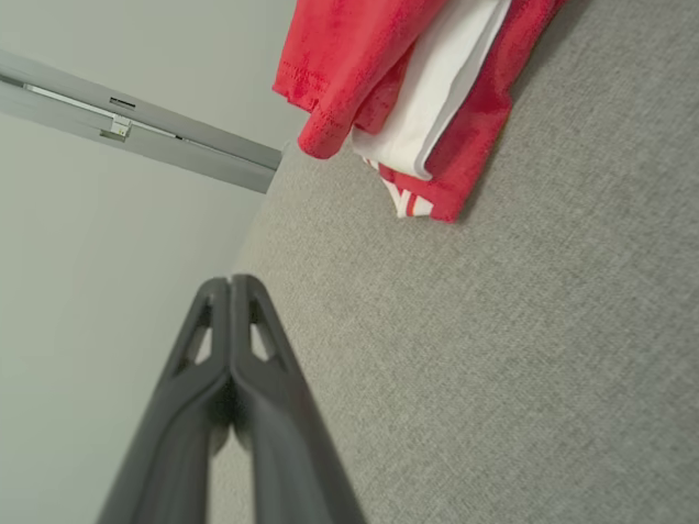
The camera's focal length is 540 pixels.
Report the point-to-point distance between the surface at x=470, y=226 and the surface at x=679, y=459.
9.5 centimeters
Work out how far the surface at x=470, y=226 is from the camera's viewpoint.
21.4 centimeters
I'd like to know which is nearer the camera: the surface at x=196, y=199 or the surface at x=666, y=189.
The surface at x=666, y=189
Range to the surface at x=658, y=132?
16.9 centimeters
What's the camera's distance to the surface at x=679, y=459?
14.9 centimeters
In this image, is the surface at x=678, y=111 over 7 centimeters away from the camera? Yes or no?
Yes
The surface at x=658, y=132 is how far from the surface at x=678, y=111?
0.7 centimeters
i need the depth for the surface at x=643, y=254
16.6 centimeters
